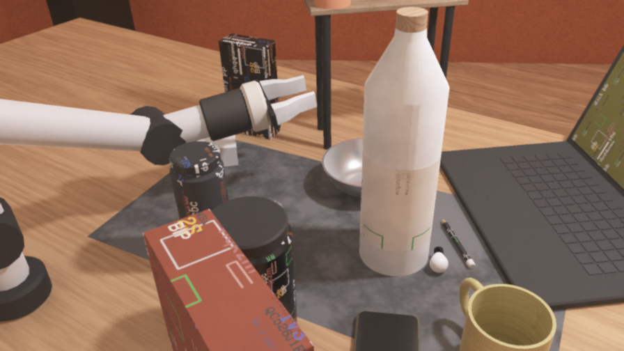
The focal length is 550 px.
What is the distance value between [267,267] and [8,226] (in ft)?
0.941

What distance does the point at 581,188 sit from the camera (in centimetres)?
79.0

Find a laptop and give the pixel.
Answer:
(554,204)

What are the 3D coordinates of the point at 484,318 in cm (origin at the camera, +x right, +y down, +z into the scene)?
(17.9, 14.8, 56.8)

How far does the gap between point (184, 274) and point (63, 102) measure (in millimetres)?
853

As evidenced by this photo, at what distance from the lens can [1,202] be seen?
2.008 feet

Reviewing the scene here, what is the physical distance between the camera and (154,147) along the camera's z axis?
2.366 ft

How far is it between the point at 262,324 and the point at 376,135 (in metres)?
0.285

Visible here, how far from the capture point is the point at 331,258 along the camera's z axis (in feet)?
2.292

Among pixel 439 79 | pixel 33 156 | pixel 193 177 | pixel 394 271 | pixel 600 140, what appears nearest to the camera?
pixel 439 79

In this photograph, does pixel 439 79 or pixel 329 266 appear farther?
pixel 329 266

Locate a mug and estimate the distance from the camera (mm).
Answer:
[504,319], 567 mm

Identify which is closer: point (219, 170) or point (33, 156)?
point (219, 170)

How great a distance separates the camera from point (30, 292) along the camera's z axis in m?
0.621

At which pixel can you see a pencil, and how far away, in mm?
(458, 244), 702 mm

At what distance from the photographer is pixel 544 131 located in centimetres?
95.4

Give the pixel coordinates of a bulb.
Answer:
(439, 260)

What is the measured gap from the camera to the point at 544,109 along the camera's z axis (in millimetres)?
2610

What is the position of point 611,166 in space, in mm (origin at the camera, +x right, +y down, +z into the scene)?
(439, -14, 803)

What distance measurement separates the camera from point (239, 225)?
1.708 ft

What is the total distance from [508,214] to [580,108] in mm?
2150
